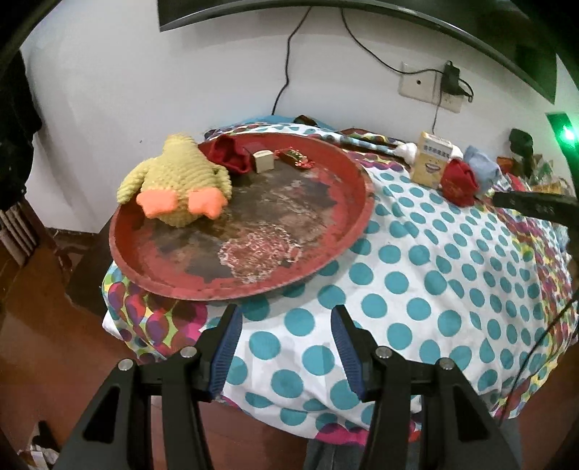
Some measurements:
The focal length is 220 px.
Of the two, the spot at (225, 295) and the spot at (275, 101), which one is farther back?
The spot at (275, 101)
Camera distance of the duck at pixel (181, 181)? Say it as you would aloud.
Twenty-one centimetres
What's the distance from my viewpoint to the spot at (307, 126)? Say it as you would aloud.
Forty-one centimetres
